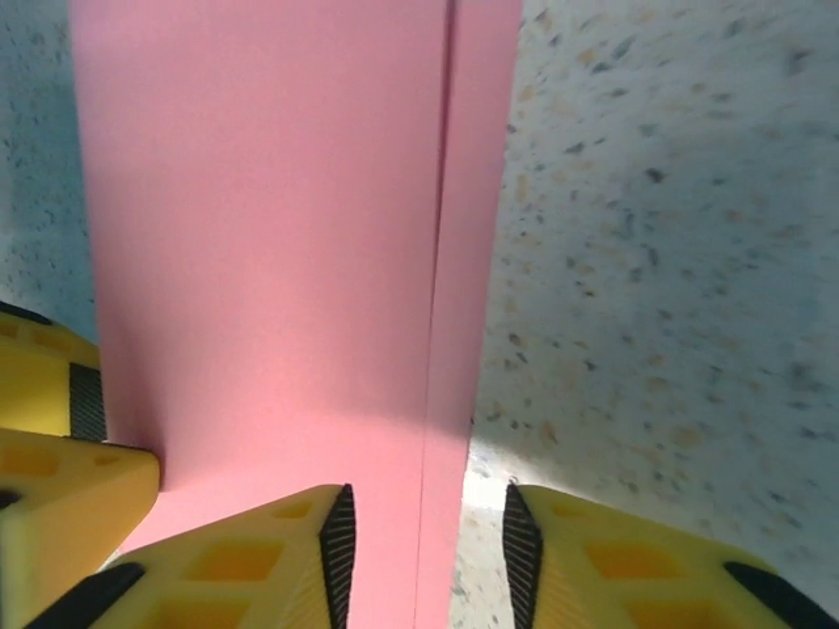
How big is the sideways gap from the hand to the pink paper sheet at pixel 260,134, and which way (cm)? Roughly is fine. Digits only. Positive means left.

+4

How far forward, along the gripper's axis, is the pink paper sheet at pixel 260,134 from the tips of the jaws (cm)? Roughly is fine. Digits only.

5

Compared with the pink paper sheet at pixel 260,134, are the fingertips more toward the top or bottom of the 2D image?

bottom

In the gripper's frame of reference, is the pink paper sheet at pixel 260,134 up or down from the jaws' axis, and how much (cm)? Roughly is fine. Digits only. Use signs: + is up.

+6

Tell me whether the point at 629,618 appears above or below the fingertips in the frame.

below

